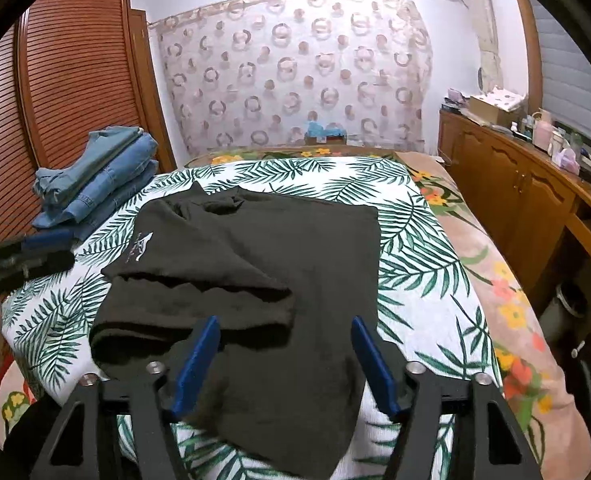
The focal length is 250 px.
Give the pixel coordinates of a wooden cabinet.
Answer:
(520,198)

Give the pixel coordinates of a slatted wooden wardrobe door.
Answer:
(66,85)

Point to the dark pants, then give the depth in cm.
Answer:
[270, 286], 18.7 cm

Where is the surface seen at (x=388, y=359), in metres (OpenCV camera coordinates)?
(0.035, 0.043, 0.081)

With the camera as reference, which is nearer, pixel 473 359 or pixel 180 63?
pixel 473 359

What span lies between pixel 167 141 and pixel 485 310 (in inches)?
95.38

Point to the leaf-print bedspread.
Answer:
(420,262)

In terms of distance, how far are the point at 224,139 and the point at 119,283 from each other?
209.8cm

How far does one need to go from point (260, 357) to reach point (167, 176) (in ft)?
1.46

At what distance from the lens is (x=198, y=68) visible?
1639 millimetres

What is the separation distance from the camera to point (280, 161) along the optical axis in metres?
0.45

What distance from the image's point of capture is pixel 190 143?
2066mm

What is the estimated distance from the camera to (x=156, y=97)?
172.5 cm

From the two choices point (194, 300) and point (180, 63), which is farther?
point (180, 63)

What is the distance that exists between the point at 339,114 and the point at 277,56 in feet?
2.24

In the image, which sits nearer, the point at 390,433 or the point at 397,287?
the point at 390,433

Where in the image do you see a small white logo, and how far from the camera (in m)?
(140,242), 0.249 m

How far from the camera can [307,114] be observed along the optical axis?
1.84m

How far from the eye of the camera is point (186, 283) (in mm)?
198

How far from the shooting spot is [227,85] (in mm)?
1737

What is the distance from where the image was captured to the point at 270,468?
0.306 feet

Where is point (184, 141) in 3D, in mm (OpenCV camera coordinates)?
(-1005, -929, 2058)
